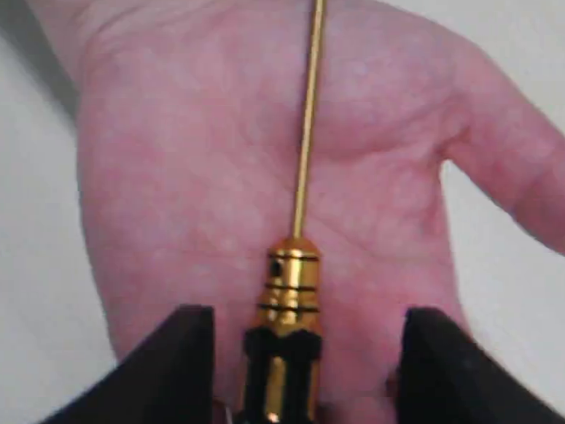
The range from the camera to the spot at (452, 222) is twenty-nine centimetres.
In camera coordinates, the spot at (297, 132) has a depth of fourteen centimetres.
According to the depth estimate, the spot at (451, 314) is fifteen centimetres from the camera.
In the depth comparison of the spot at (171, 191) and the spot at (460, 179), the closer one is the spot at (171, 191).
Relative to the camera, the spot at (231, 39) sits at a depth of fourteen centimetres.
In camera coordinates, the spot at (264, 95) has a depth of fourteen centimetres.
